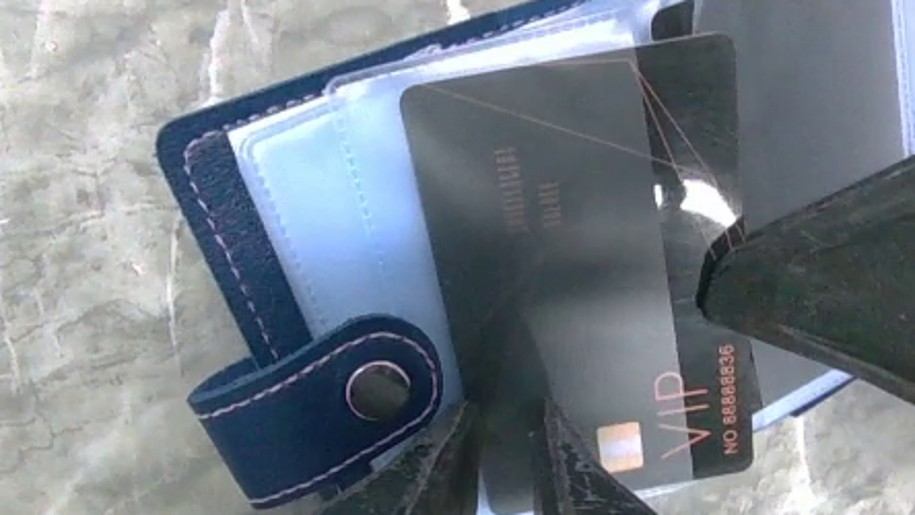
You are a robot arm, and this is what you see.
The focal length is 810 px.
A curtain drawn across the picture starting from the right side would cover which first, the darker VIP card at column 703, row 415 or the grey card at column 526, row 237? the darker VIP card
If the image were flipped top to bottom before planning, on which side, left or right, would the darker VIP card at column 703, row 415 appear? right
